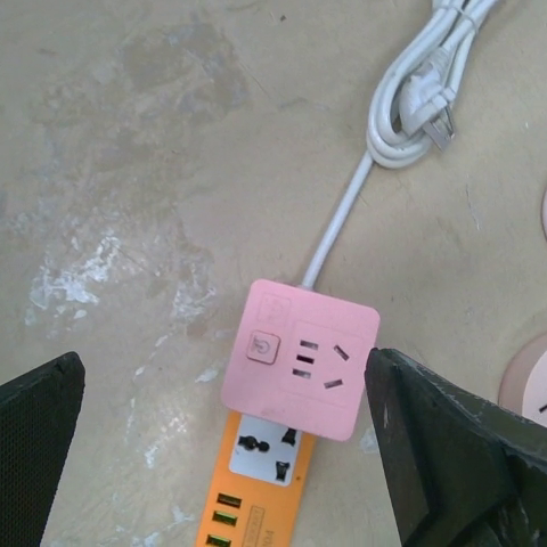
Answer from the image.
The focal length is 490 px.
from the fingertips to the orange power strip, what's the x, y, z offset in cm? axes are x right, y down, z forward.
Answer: [0.3, 10.3, 10.9]
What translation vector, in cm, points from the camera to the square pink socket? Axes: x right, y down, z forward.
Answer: [2.1, 2.4, 21.2]
